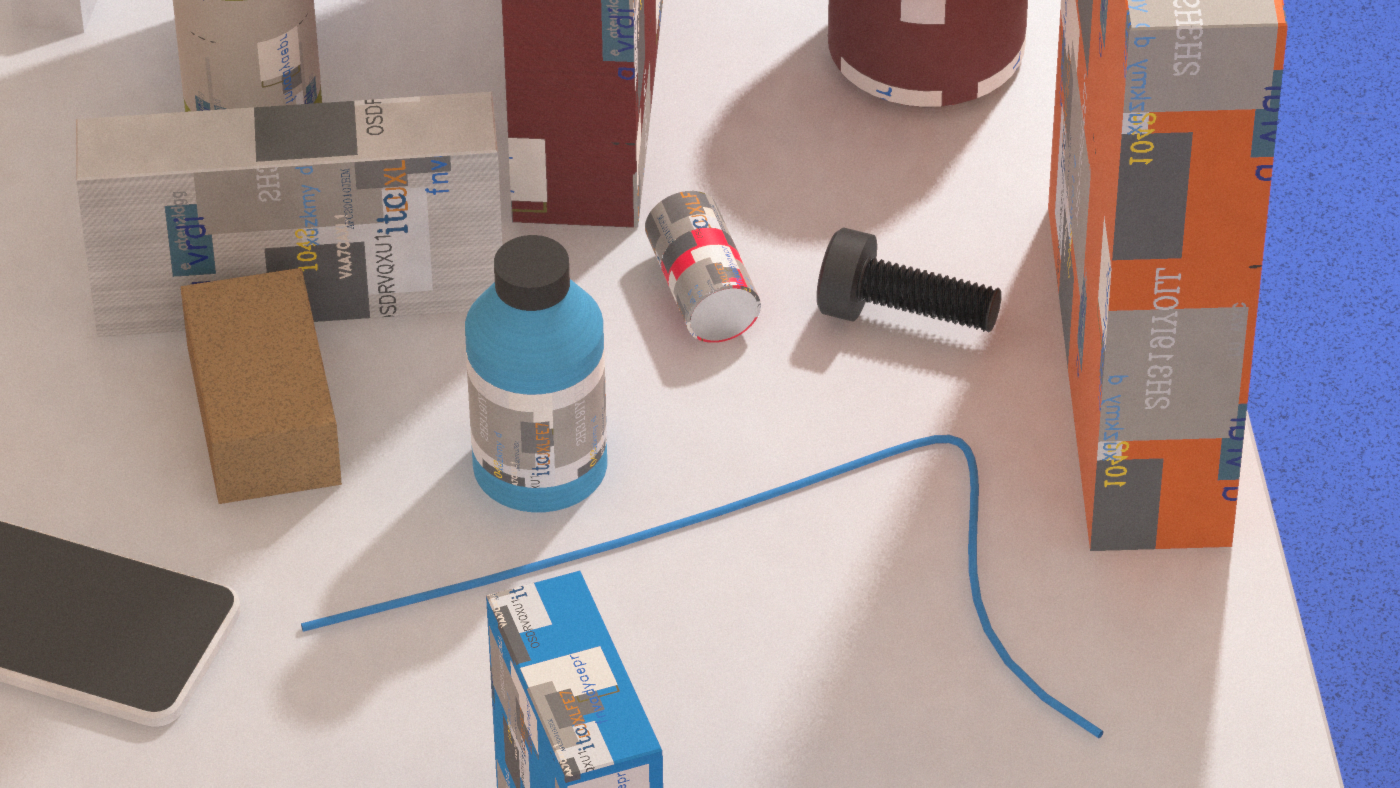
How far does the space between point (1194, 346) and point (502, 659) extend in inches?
12.72

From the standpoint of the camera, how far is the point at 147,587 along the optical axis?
198.2 centimetres

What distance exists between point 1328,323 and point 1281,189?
11.7 cm

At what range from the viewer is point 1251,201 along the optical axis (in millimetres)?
1863

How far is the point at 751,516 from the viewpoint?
201.8 cm

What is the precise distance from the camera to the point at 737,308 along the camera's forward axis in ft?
6.811

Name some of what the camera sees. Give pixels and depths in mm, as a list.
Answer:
- bolt (896,286): 2076 mm

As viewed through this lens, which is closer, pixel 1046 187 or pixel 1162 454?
pixel 1162 454

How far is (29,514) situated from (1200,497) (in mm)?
479

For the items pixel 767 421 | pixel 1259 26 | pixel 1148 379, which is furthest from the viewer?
pixel 767 421

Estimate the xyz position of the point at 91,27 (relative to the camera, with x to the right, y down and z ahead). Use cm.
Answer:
(-27.6, -16.6, 222.9)

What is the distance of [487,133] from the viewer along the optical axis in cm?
204.2

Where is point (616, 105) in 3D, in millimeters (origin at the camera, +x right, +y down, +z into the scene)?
(-35, -122, 2084)

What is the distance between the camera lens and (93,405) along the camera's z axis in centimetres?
206.4

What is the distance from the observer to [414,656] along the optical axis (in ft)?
6.452

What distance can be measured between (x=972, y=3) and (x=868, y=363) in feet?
0.576

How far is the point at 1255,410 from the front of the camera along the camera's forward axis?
2.890m

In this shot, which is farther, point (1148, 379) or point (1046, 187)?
point (1046, 187)
